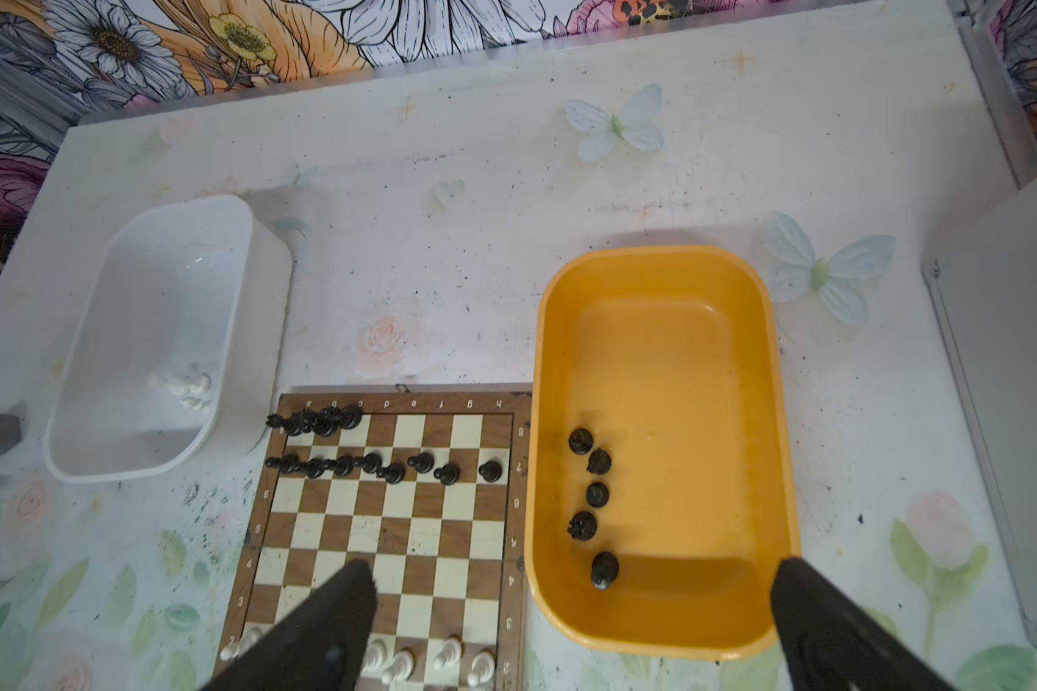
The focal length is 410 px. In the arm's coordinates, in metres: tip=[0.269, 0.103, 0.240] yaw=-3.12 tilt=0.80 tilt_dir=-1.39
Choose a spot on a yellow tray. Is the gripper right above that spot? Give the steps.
Yellow tray: at (684, 434)
Where the gripper would land: (621, 516)
Gap right in the picture ~ 0.052 m
Gap up in the picture ~ 0.057 m
Picture right, in the arm's axes = (cos(yaw), sin(yaw)) = (cos(-3.12), sin(-3.12)) = (-1.000, -0.022)
Picture up, in the arm's axes = (-sin(yaw), cos(yaw)) = (0.022, -1.000)
Move = gap right * picture right + gap up * picture up = 0.052 * (-1.000, -0.022) + 0.057 * (0.022, -1.000) = (-0.051, -0.058) m
New position = tip + move = (0.269, 0.103) + (-0.051, -0.058) = (0.218, 0.045) m
Length of the move = sqrt((-0.051)**2 + (-0.058)**2) = 0.077 m
Lined up (within 0.02 m)? 0.077 >= 0.02, so no
